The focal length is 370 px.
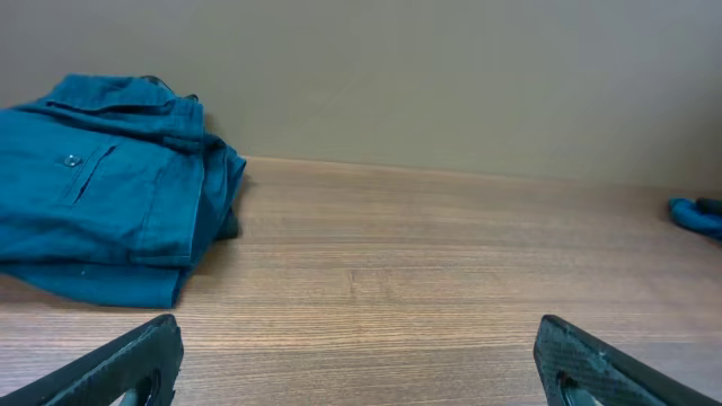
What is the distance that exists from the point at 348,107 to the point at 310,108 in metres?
0.058

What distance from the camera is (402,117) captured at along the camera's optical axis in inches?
23.55

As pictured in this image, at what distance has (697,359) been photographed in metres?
0.349

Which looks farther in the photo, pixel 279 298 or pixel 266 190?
pixel 266 190

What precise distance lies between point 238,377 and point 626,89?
727mm

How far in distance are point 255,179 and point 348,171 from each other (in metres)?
0.149

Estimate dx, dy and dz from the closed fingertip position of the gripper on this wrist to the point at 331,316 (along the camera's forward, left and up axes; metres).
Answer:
(0.235, 0.027, -0.067)

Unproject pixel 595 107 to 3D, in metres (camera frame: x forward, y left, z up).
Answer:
(0.635, -0.409, 0.170)

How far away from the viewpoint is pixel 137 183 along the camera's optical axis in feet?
1.108

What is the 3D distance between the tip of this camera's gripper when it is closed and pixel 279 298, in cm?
26.2

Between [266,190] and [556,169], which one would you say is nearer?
[266,190]

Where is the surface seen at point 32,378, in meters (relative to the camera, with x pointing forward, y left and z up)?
(0.243, 0.220, -0.116)

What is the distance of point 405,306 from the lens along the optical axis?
0.356m

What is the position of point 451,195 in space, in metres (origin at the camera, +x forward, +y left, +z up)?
(0.579, -0.142, 0.014)

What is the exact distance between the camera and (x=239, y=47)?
0.507 meters

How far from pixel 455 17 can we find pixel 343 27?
16.1 cm

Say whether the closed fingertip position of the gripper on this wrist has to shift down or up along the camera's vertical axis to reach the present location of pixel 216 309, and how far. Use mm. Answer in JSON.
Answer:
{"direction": "down", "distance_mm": 58}

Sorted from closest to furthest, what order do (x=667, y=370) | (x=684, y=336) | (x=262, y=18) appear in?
1. (x=667, y=370)
2. (x=684, y=336)
3. (x=262, y=18)

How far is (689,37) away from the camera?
23.04 inches

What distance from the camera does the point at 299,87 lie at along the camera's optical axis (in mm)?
549

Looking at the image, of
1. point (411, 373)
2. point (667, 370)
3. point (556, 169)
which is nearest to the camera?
point (411, 373)

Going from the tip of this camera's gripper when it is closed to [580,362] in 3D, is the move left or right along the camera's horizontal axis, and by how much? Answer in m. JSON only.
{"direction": "right", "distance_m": 0.047}

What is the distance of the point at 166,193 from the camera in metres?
0.338

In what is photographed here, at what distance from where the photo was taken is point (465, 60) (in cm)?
55.9

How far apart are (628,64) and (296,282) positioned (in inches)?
25.08

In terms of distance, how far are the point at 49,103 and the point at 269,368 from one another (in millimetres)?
384
